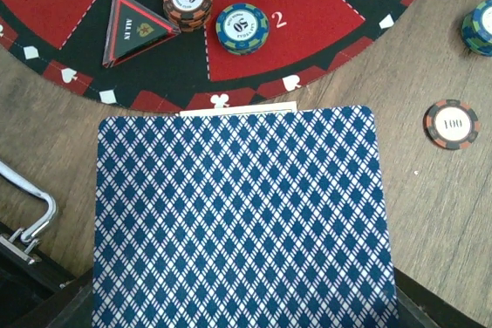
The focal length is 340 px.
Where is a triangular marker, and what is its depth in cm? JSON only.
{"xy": [137, 29], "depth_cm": 28.5}
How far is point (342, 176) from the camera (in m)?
0.072
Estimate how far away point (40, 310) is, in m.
0.065
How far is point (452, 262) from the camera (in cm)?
24.8
